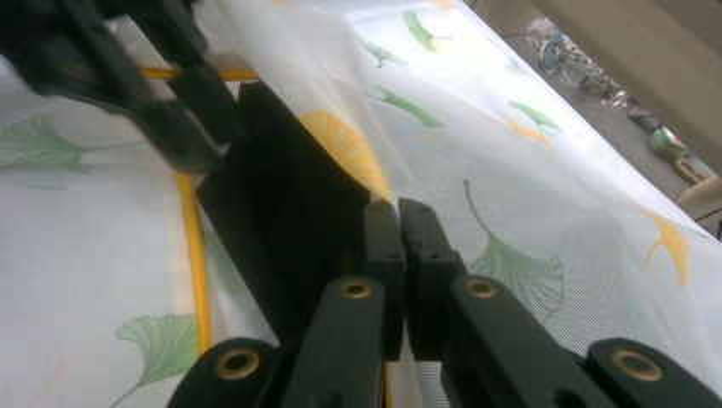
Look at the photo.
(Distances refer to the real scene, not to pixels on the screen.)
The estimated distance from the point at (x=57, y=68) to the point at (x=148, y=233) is 7.8 centimeters.
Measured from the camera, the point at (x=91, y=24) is 13.4 centimeters away.
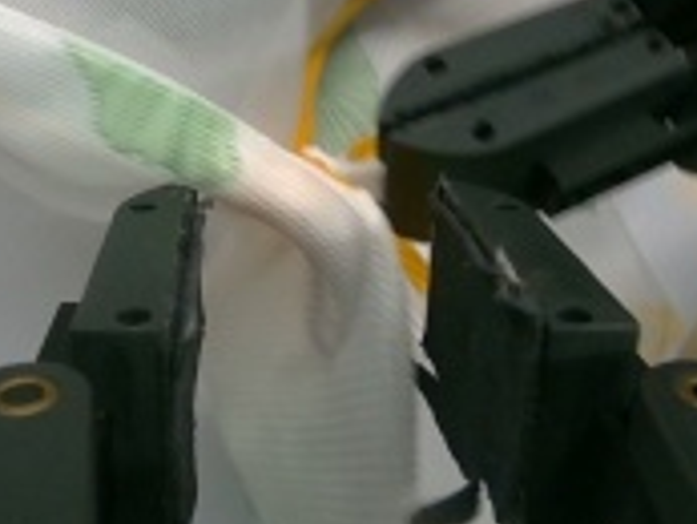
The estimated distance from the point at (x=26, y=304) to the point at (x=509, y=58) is 9.4 centimeters.
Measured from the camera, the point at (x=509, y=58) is 14.0 centimeters away.
